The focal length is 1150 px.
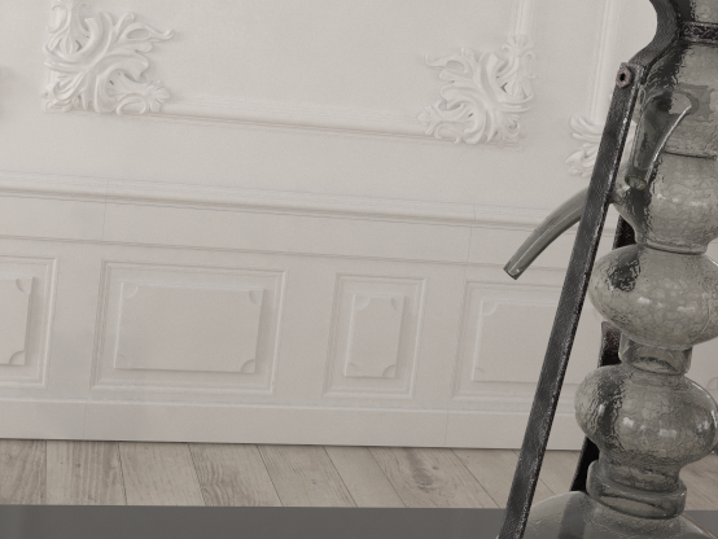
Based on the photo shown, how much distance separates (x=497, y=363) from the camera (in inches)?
152

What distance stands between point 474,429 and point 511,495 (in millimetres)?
3113

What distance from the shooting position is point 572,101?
12.2 feet

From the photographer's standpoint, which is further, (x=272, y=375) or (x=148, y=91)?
(x=272, y=375)

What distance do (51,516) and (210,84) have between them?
239 centimetres

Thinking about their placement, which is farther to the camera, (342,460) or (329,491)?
(342,460)

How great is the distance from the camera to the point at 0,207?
3.32 m

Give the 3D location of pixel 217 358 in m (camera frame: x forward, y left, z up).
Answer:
(3.61, 0.44, -0.27)

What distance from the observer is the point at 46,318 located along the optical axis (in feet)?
11.3

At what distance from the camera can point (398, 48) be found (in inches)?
139

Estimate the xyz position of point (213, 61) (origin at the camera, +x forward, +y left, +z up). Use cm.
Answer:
(339, 44, 62)

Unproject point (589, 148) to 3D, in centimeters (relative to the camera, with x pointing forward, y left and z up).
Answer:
(374, -75, 39)

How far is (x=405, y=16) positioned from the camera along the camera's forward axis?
11.5 feet

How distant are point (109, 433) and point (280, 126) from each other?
1.07 metres

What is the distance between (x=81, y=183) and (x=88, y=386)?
2.07ft

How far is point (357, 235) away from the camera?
11.9ft

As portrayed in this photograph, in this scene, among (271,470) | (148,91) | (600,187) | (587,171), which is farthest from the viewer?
(587,171)

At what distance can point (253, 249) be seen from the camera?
3549 mm

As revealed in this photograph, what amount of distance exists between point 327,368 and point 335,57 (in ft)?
3.25

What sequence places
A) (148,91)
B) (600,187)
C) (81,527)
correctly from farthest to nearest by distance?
(148,91) > (81,527) > (600,187)

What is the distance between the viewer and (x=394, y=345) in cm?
376

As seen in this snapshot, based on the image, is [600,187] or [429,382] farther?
[429,382]

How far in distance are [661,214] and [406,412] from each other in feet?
10.1
